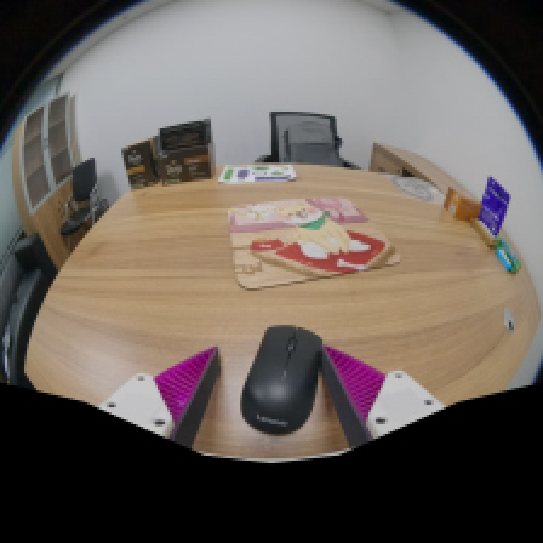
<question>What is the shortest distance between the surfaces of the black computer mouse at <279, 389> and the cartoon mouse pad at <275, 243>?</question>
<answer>Around 6 centimeters.</answer>
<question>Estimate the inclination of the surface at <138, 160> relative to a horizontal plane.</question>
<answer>Around 89 deg.</answer>
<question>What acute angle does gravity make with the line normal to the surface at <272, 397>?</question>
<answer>Around 4 deg.</answer>
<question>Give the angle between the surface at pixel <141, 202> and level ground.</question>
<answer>Around 0 deg.</answer>
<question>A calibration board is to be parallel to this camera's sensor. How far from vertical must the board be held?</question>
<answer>Around 46 deg.</answer>
